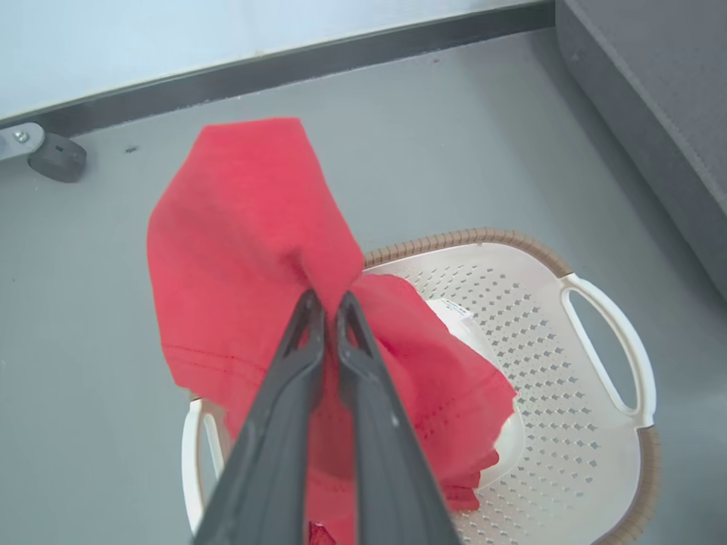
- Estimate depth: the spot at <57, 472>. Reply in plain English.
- It's about 33.7cm away.
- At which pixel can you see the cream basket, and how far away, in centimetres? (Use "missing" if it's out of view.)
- <544, 394>, 35.0cm
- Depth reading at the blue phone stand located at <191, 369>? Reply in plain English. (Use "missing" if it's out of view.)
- missing
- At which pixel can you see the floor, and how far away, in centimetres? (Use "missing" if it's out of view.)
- <30, 341>, 37.9cm
